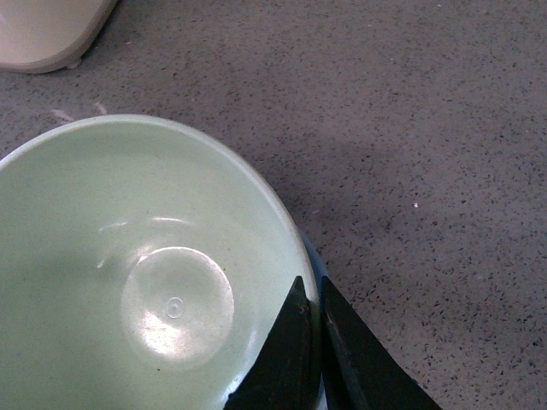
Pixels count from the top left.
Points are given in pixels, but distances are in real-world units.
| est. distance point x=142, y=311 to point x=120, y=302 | 1.0 centimeters |
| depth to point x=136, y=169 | 12.8 centimeters |
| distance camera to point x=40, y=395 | 12.7 centimeters |
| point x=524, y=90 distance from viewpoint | 24.0 centimeters |
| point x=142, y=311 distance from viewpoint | 14.9 centimeters |
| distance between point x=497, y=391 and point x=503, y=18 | 26.5 centimeters |
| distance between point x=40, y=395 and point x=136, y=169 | 9.2 centimeters |
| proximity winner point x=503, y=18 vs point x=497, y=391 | point x=497, y=391 |
